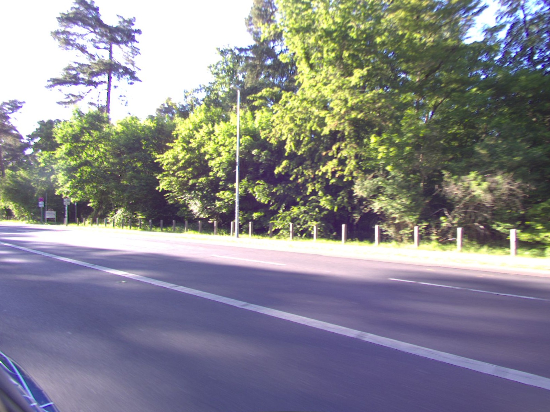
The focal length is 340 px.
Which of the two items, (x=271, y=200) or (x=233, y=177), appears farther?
(x=233, y=177)

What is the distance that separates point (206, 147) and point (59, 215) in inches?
1416

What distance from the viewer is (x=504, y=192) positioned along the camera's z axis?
1462cm

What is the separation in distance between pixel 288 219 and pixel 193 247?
20.9 ft

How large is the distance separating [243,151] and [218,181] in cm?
384

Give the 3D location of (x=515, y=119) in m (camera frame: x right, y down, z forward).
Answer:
(11.69, -4.07, 16.14)

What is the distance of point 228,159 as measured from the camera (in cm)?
2138

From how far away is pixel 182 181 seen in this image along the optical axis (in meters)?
24.9

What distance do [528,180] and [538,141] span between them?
11.7ft

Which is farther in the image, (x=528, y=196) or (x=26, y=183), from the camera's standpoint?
(x=26, y=183)

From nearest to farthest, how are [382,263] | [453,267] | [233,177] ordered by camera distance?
[453,267] → [382,263] → [233,177]

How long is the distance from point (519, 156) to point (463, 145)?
174 inches

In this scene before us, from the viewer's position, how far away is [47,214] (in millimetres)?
47098

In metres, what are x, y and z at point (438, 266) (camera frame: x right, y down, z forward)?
(4.12, 1.48, 8.45)

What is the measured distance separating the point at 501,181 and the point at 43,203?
5244cm

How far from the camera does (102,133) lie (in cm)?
3308

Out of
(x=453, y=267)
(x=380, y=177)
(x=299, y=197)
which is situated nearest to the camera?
(x=453, y=267)

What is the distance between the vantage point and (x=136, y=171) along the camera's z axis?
3125 cm

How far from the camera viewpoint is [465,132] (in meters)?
15.6

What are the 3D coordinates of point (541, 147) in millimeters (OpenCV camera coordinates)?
(11159, -2380, 13851)

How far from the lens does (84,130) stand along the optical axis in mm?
32543

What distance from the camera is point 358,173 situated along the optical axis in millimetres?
18514

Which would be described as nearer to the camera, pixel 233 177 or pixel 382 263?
pixel 382 263
